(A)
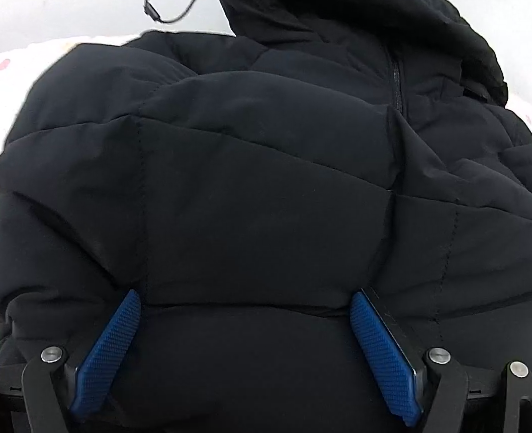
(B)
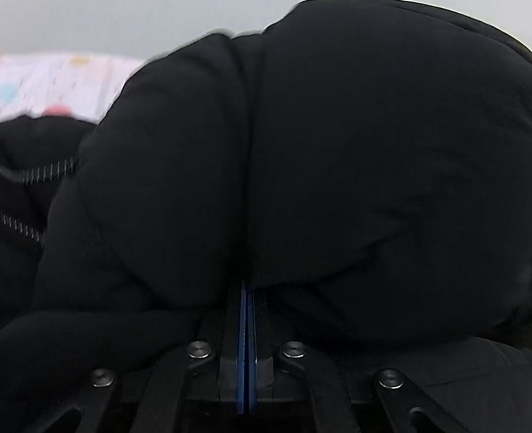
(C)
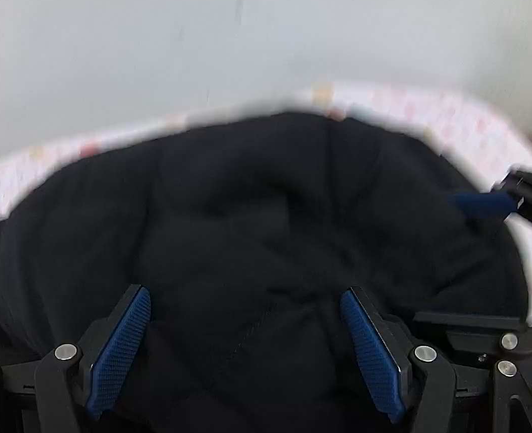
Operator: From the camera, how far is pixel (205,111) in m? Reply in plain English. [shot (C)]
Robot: Relative to the camera, pixel (205,111) sits at a depth of 0.471 m.
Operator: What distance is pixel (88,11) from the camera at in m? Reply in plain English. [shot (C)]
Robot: The depth of pixel (88,11) is 0.275 m.
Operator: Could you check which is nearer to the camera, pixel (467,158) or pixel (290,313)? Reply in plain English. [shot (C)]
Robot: Out of pixel (467,158) and pixel (290,313), closest to the camera is pixel (290,313).
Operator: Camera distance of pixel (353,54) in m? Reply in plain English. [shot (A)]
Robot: In camera coordinates, pixel (353,54) has a depth of 0.211 m.
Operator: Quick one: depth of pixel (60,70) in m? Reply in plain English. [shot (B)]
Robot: Pixel (60,70) lies at roughly 0.204 m from the camera.
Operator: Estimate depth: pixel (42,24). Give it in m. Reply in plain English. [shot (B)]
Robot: The estimated depth of pixel (42,24) from the camera is 0.241 m.
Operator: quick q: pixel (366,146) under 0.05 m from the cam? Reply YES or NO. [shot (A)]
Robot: NO
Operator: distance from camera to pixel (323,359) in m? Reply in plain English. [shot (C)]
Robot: The range from the camera to pixel (323,359) is 0.103 m.
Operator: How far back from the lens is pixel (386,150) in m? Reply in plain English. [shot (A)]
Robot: The camera is separated from pixel (386,150) by 0.115 m.
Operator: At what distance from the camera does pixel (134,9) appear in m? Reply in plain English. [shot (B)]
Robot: The estimated depth of pixel (134,9) from the camera is 0.279 m.
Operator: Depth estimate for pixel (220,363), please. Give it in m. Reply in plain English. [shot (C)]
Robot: Seen from the camera, pixel (220,363) lies at a depth of 0.100 m.
